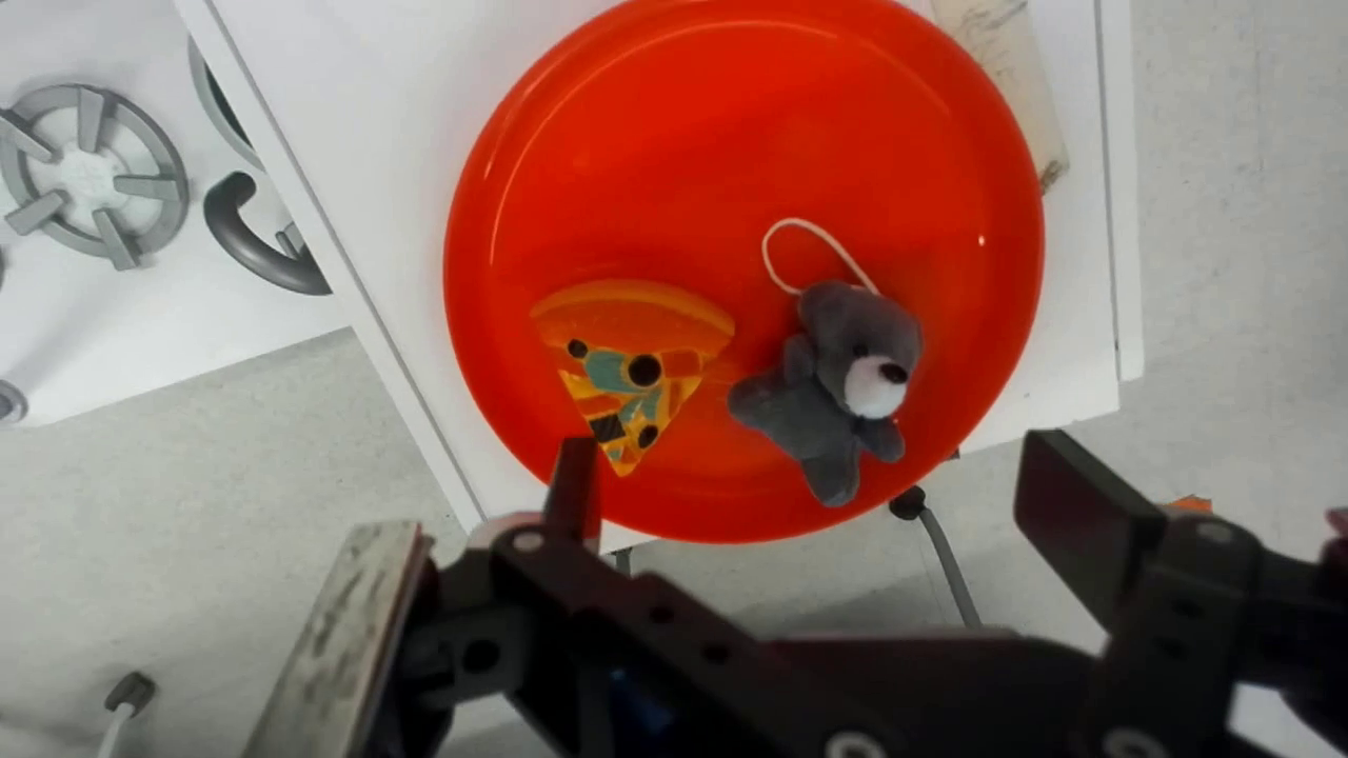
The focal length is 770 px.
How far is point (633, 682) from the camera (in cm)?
8.9
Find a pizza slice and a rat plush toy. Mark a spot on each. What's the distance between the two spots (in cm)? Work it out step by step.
Pizza slice: pixel (632, 348), depth ~ 24.4 cm
Rat plush toy: pixel (819, 406), depth ~ 24.1 cm
Offset in the image plane ~ 6.2 cm
Depth offset = 24.4 - 24.1 = 0.3 cm
Straight-line distance = sqrt(offset in the image plane**2 + depth offset**2) = sqrt(6.2**2 + 0.3**2) = 6.2 cm
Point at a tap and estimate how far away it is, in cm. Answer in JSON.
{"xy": [253, 255], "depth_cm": 46.9}
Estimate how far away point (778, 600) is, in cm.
137.7
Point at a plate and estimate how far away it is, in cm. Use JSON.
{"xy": [726, 147], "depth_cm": 23.6}
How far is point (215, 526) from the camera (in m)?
1.328
